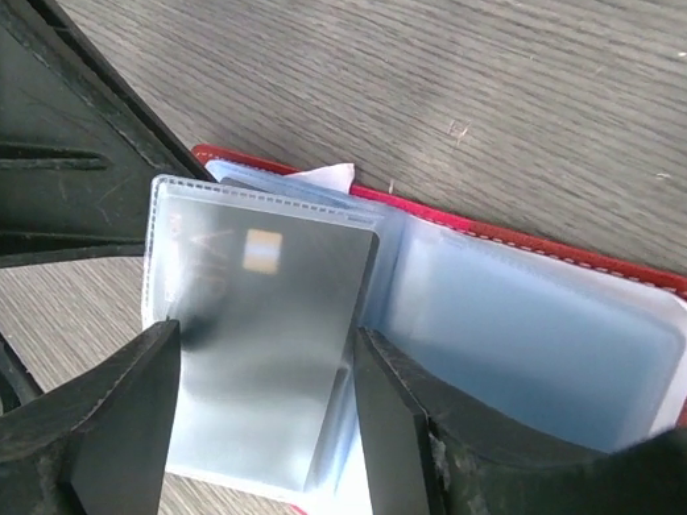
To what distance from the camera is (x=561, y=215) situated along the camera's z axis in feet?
0.440

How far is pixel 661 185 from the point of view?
4.88 inches

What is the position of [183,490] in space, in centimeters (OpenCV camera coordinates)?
(-6.2, 9.0, 21.1)

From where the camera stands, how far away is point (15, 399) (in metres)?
0.277

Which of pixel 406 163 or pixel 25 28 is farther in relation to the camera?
pixel 406 163

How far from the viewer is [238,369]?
143mm

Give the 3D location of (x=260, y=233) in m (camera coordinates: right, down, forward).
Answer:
(-0.020, -0.006, 0.134)

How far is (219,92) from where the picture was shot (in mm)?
189

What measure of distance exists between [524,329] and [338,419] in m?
0.053

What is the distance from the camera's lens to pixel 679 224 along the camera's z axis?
12.2 cm

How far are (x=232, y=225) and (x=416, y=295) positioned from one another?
48 millimetres

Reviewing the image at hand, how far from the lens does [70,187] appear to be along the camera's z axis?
0.123 meters

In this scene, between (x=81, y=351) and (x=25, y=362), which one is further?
(x=25, y=362)

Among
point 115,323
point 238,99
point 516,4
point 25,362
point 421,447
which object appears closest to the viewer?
point 421,447

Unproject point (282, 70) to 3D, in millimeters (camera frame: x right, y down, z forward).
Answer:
(-19, -57, 174)

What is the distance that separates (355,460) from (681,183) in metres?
0.100

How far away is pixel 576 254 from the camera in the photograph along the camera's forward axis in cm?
13.1

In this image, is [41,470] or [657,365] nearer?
[41,470]

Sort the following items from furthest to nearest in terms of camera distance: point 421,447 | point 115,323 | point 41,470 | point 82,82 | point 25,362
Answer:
point 25,362 → point 115,323 → point 82,82 → point 421,447 → point 41,470

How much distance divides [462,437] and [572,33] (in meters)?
0.096

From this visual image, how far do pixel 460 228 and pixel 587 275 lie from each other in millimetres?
31

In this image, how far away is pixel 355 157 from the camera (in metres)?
0.162

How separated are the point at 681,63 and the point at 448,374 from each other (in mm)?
80
